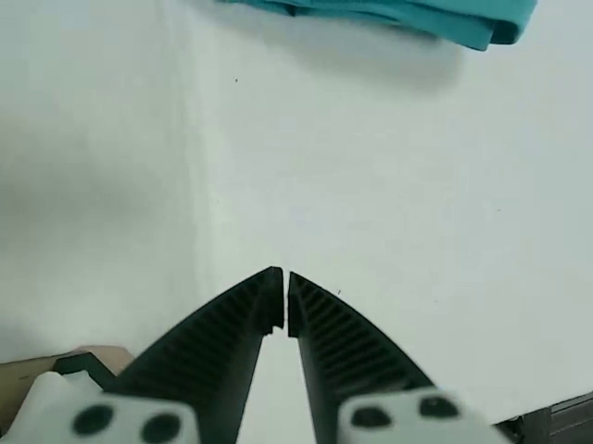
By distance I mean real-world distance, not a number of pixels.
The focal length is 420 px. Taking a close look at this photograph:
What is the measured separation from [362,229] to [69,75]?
0.14 metres

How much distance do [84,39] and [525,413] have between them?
0.31 metres

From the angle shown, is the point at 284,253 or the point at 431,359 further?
the point at 431,359

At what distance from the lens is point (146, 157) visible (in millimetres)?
173

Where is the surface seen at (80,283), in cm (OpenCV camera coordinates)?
(-9.1, 2.5, 17.0)

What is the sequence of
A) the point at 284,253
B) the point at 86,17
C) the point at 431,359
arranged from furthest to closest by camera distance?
the point at 431,359 → the point at 284,253 → the point at 86,17

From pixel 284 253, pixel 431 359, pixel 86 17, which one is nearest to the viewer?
pixel 86 17

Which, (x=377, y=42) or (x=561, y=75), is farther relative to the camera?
(x=561, y=75)

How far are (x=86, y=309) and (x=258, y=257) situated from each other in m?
0.07

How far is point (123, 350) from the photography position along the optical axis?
0.18 m

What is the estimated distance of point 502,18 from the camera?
6.46 inches

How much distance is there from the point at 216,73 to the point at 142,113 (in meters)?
0.04

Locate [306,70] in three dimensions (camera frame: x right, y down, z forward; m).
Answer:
(0.001, -0.069, 0.190)

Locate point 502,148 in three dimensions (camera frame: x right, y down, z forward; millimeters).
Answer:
(109, -41, 231)

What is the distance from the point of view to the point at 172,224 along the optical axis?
0.588 feet

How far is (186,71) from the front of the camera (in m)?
0.17

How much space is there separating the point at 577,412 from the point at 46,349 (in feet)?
1.04

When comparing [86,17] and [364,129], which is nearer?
[86,17]

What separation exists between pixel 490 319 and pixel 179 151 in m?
0.19

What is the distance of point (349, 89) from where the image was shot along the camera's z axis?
0.20 metres

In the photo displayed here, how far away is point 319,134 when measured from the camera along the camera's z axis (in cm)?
19.6

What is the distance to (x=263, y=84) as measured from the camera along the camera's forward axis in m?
0.18

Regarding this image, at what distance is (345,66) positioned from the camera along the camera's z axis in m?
0.20
